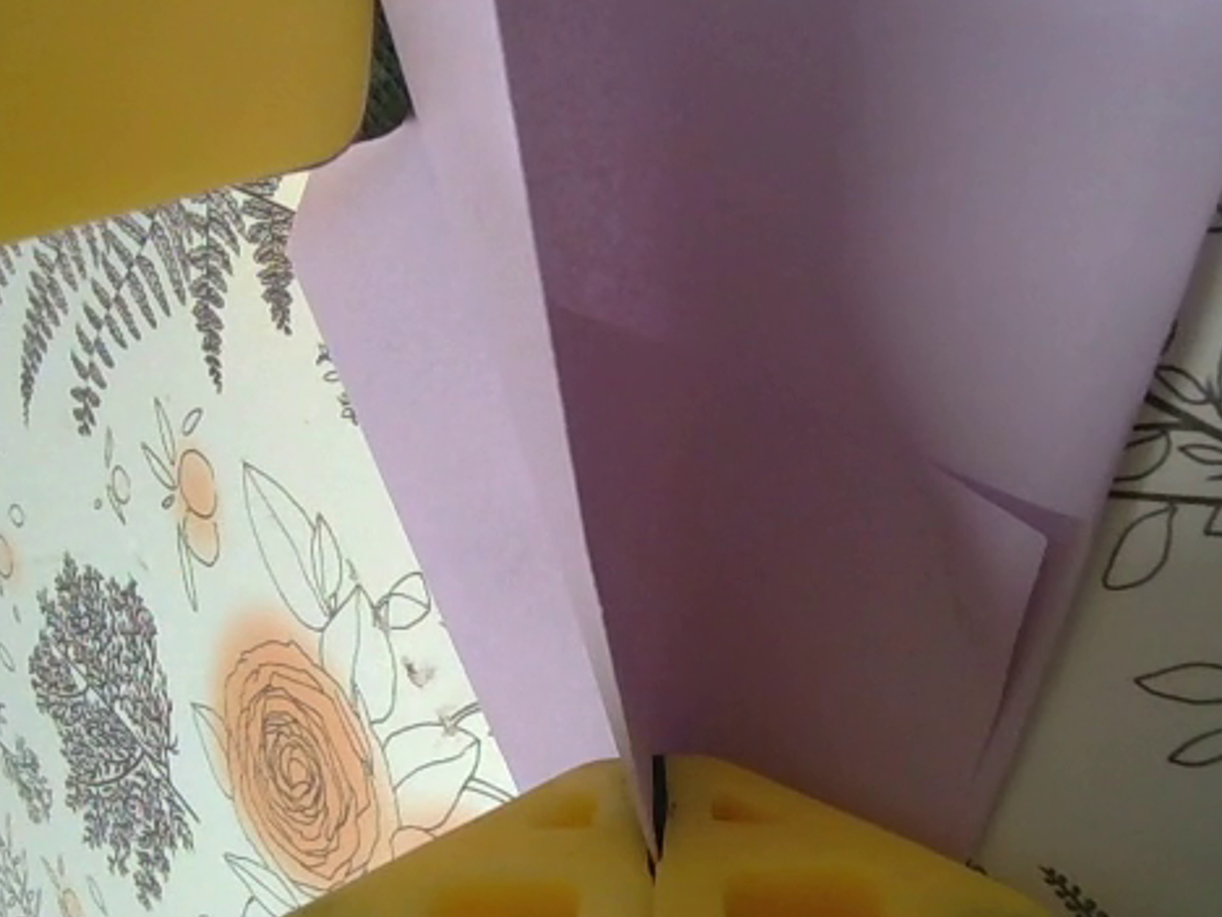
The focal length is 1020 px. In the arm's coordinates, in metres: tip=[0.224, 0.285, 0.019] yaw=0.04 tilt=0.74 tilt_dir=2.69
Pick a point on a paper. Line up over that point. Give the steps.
Paper: pixel (873, 90)
Where the gripper would land: (703, 778)
Error right in the image ~ 0.019 m
Error up in the image ~ 0.062 m
Image right, in the arm's axes = (cos(yaw), sin(yaw)) = (cos(0.04), sin(0.04)) = (0.999, 0.040)
Image up, in the arm's axes = (-sin(yaw), cos(yaw)) = (-0.040, 0.999)
Move = error right * image right + error up * image up = 0.019 * (0.999, 0.040) + 0.062 * (-0.040, 0.999) = (0.017, 0.063) m
New position = tip + move = (0.224, 0.285) + (0.017, 0.063) = (0.241, 0.348) m
Length of the move = sqrt(0.017**2 + 0.063**2) = 0.065 m
Lined up before the move (within 0.02 m)? 0.065 >= 0.02, so no
